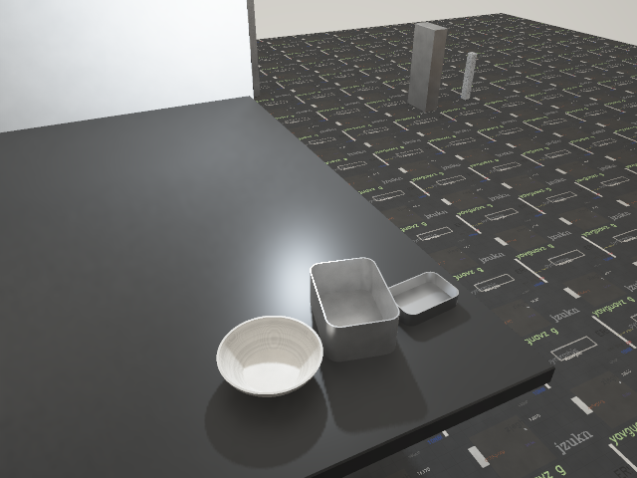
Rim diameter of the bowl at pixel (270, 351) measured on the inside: 12.1 centimeters
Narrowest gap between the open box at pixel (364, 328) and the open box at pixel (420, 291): 0.9 centimeters
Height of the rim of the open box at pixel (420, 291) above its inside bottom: 1.9 centimeters
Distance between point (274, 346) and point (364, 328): 12.3 centimeters
